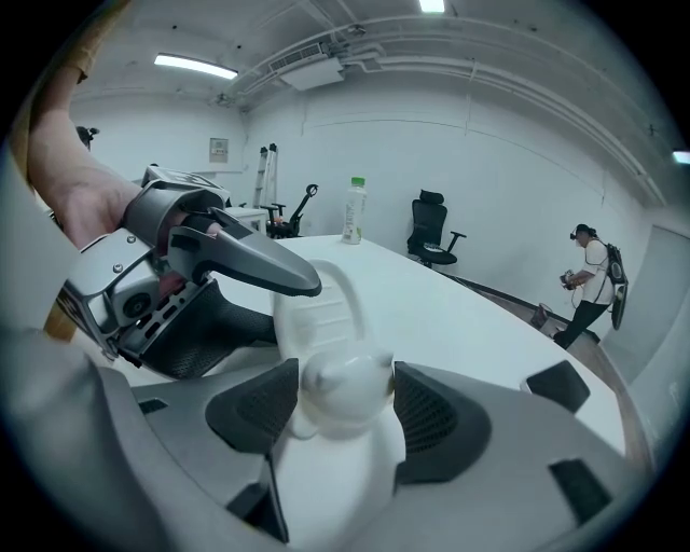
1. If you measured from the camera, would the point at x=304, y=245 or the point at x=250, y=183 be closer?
the point at x=304, y=245
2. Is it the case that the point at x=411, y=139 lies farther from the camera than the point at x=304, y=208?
no
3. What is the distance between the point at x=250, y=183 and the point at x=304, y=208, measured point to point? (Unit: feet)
5.5 feet
